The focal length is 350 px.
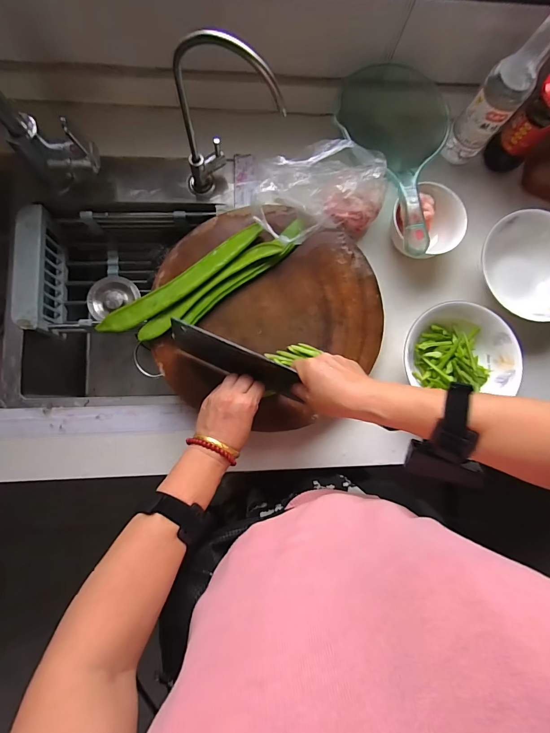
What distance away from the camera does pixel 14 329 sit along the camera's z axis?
508mm

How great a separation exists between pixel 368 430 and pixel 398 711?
0.398 metres

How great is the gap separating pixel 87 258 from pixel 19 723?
0.690 metres

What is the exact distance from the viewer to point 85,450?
0.512 m

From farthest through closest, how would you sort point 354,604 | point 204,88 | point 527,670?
point 204,88
point 354,604
point 527,670

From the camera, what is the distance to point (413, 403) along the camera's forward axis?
328 mm

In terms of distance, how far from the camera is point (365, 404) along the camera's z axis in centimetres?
35.0

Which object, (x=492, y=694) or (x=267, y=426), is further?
(x=267, y=426)

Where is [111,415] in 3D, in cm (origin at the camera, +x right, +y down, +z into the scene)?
(-24.1, 7.3, 51.4)

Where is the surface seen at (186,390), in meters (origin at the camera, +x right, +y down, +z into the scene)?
(-0.126, 0.034, 0.495)

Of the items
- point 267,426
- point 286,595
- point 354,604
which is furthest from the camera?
point 267,426

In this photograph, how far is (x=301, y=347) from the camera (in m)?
0.498

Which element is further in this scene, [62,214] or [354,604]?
[62,214]

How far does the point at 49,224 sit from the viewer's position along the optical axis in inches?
22.16

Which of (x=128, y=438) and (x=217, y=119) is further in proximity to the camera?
(x=217, y=119)

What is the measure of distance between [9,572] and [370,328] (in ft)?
5.225

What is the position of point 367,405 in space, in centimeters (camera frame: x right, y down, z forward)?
(9.3, 3.9, 34.8)

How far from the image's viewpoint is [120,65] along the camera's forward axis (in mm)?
535

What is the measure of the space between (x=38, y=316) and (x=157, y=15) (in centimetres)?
46.9

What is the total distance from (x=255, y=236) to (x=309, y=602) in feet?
1.431

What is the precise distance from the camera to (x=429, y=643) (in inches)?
5.87

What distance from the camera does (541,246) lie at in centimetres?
53.4

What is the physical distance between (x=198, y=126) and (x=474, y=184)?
0.477 metres
